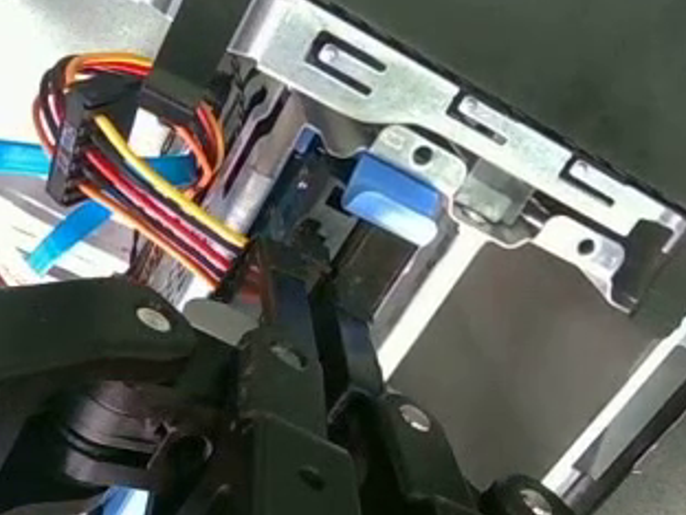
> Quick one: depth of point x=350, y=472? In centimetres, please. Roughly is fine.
9 centimetres
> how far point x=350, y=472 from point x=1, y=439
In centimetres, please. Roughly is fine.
4 centimetres
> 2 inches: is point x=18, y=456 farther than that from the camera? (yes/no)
yes
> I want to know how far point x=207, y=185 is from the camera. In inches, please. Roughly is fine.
7 inches
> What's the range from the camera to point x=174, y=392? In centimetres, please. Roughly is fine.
11 centimetres
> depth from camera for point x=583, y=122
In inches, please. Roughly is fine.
6 inches
